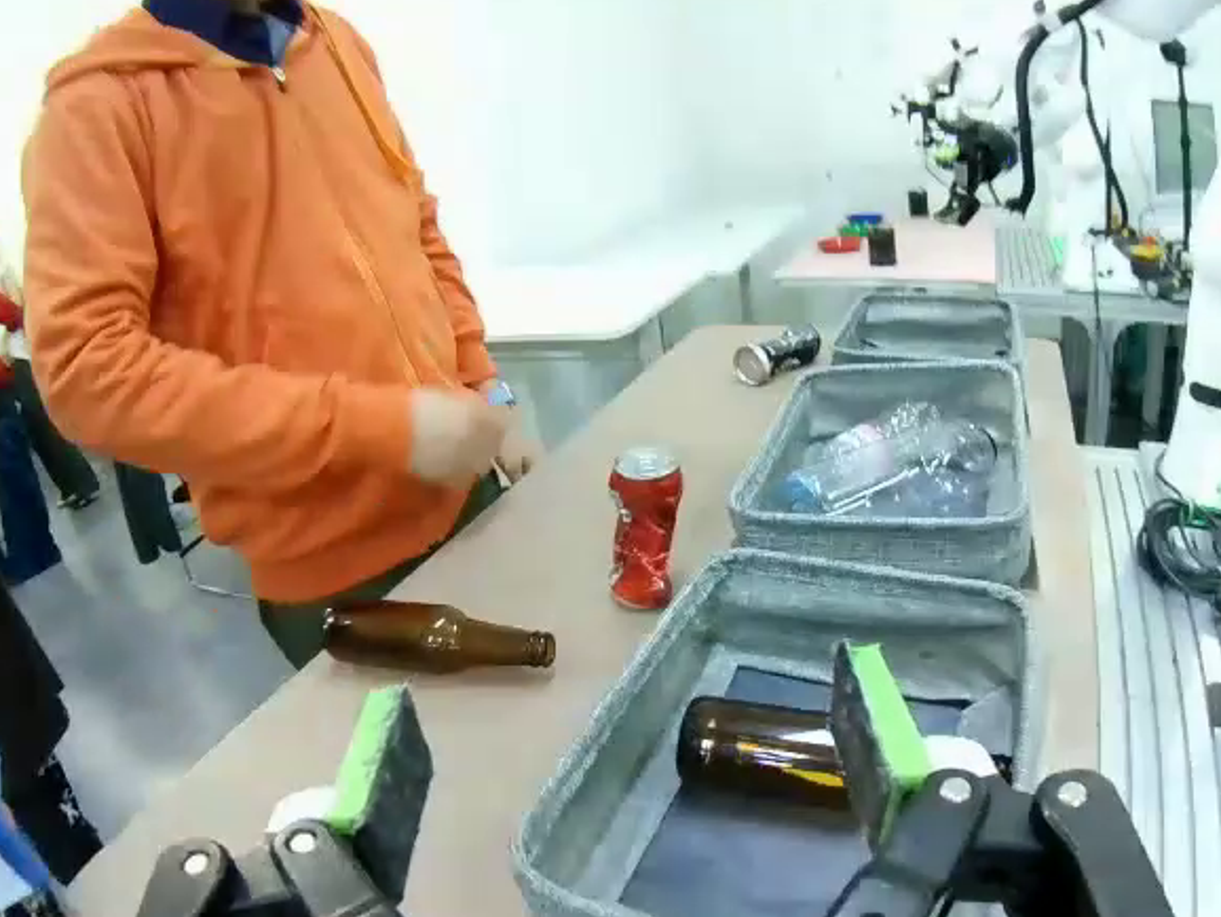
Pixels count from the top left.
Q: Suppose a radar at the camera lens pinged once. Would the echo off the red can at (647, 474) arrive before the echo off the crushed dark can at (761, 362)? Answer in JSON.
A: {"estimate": "yes"}
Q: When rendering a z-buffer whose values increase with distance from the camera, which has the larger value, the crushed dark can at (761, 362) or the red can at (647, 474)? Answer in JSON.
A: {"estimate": "the crushed dark can"}
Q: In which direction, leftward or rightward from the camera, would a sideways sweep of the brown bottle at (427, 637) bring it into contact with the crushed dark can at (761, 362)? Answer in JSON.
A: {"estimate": "rightward"}
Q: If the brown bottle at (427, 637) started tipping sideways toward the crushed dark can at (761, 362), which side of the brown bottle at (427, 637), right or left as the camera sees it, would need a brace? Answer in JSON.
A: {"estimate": "right"}
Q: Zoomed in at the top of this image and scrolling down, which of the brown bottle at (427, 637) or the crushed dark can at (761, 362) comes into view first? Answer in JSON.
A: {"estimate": "the crushed dark can"}
